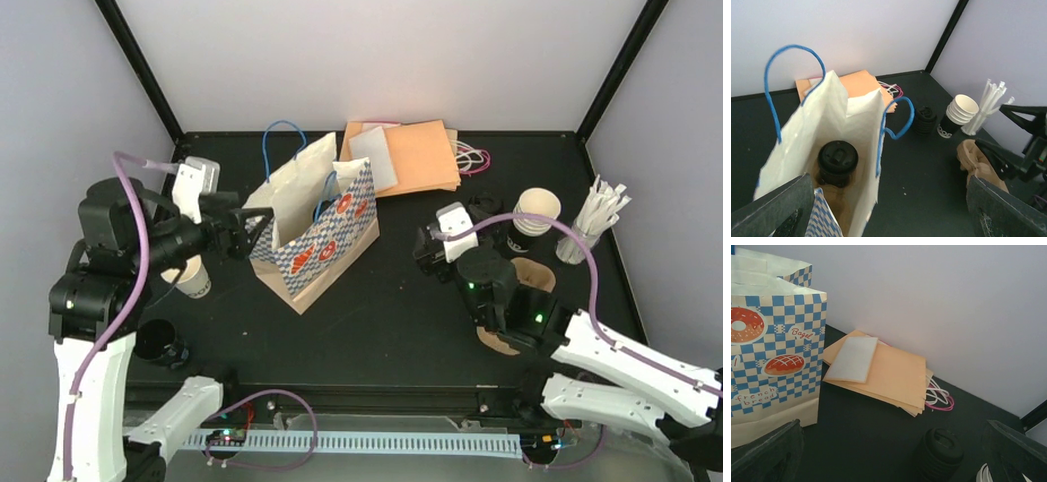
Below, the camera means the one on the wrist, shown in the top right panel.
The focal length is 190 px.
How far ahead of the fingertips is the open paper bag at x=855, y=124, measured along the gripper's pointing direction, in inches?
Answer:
Close to 11.9 inches.
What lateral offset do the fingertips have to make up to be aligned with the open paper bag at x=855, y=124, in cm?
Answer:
From here, 8.0 centimetres to the left.
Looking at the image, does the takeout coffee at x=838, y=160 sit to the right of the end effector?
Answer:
No
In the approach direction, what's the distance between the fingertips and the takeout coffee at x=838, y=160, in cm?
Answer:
That'd be 26.3 centimetres.
